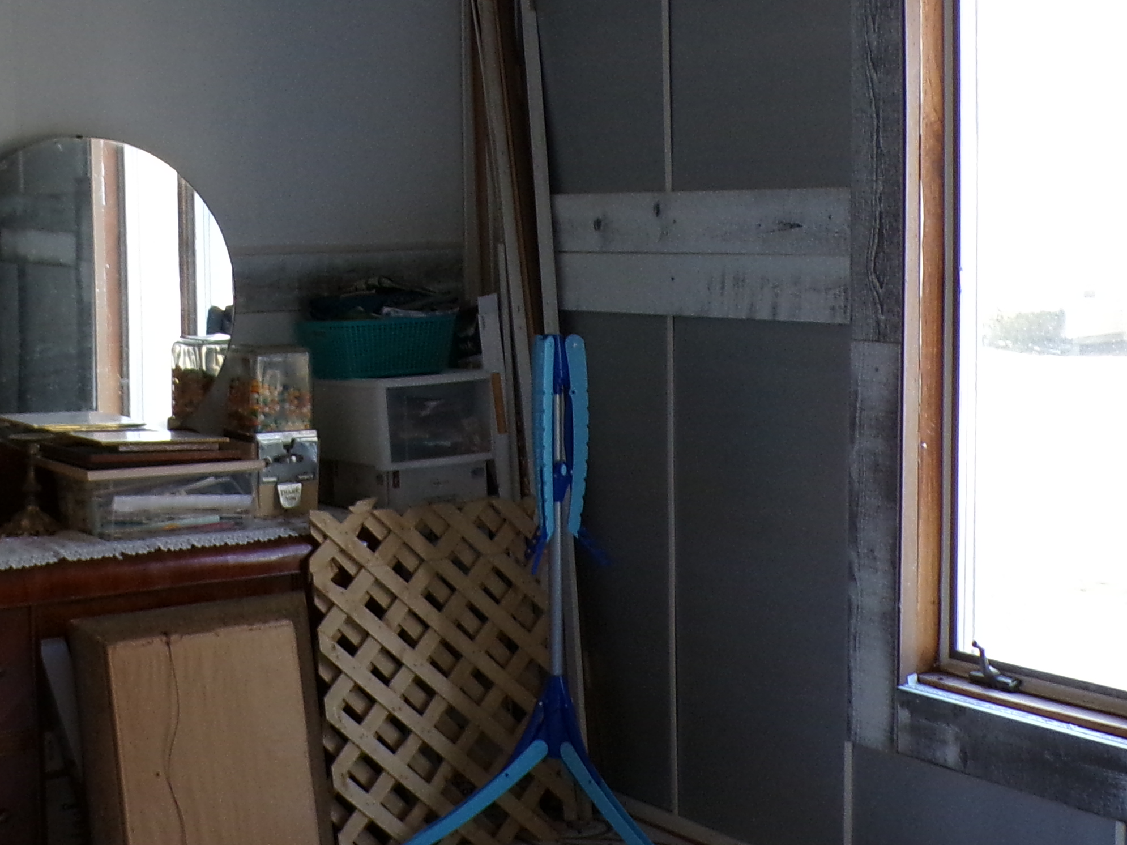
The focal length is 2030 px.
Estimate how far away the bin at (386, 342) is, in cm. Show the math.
Edge pixels: (299, 339), (454, 331)
Physical span ≈ 36.0 cm
Apparent span = √((454 - 299)² + (339 - 331)²) = 155 px
Depth = focal length · physical span / apparent span = 2030 · 36.0 / 155 = 471.5 cm
